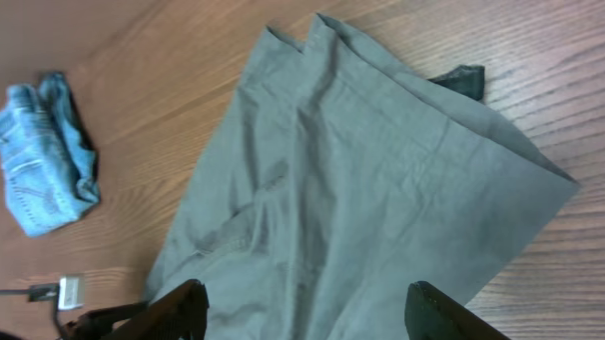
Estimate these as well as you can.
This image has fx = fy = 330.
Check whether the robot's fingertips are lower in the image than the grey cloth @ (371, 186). Yes.
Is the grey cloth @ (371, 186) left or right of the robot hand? Hmm, right.
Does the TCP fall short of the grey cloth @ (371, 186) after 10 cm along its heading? Yes.
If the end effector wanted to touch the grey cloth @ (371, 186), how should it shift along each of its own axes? Move the gripper 6.5 cm right, 7.2 cm down and 22.3 cm forward.
